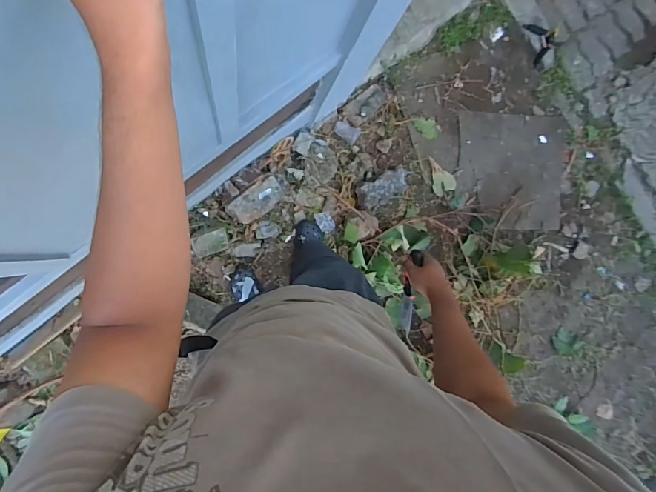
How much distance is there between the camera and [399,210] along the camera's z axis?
1.71m

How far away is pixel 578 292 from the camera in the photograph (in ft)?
6.65

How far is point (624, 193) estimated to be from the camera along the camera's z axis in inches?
80.53

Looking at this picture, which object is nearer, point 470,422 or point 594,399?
point 470,422

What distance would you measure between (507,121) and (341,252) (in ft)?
3.08

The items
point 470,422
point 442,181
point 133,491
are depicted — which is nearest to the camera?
point 133,491

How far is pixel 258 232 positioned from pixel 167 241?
1.18 m

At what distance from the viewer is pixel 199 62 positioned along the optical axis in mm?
549

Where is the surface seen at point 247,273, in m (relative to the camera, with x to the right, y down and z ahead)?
(-0.305, 0.104, 1.539)

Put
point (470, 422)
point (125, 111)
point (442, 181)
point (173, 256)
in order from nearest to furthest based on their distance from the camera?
1. point (125, 111)
2. point (470, 422)
3. point (173, 256)
4. point (442, 181)

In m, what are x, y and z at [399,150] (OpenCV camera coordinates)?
(0.280, -0.385, 1.678)

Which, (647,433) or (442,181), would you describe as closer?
(442,181)

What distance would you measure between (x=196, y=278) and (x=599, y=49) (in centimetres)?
196.0

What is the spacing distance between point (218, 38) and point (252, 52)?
209mm

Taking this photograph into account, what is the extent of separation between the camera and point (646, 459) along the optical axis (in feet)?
6.79

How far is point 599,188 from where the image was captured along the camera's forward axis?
79.37 inches

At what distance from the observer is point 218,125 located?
0.82 m

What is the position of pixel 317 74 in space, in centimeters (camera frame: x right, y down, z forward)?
(-2.9, -42.8, 103.1)

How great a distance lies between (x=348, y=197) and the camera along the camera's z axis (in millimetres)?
1623

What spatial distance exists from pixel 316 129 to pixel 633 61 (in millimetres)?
1499

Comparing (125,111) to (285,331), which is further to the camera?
(285,331)

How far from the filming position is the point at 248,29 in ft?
2.05

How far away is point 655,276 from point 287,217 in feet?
6.24
